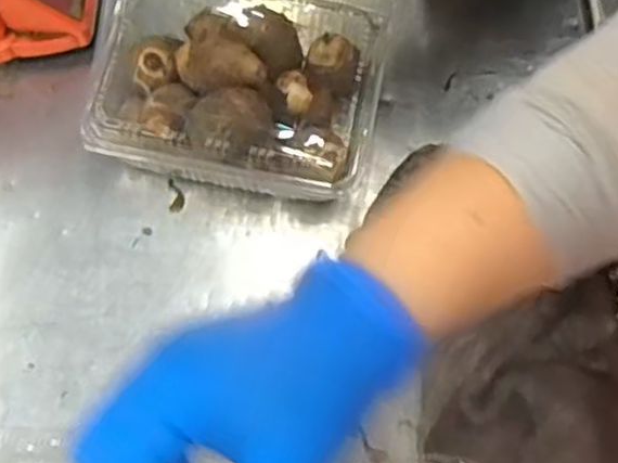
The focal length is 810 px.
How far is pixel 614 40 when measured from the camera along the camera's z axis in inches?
13.31

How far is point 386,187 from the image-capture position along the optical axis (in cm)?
52.2

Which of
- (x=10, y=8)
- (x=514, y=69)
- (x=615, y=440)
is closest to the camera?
(x=615, y=440)

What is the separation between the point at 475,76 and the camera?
564 mm

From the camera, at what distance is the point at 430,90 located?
0.558 meters

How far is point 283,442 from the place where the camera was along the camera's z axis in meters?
0.296

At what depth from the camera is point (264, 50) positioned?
19.54 inches

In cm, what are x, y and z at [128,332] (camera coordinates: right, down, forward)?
(-11.2, 6.2, 50.6)

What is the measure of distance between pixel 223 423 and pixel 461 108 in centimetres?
33.3

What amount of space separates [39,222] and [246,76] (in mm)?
169

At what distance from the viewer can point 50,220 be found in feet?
1.721

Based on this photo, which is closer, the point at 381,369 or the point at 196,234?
the point at 381,369

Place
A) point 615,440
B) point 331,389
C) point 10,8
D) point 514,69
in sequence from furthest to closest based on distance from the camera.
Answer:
point 514,69, point 10,8, point 615,440, point 331,389

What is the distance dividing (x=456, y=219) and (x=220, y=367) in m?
0.105

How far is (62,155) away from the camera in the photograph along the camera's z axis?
537 mm

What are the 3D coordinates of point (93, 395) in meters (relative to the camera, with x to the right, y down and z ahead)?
(-0.130, 0.099, 0.494)

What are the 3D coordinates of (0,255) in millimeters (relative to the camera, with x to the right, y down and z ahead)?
(-197, 15, 516)

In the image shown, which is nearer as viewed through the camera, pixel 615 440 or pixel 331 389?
pixel 331 389

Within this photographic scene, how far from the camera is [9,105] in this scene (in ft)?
1.781

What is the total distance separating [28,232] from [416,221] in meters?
0.306

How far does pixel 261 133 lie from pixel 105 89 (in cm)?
10.1

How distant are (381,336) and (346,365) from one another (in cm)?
1.8
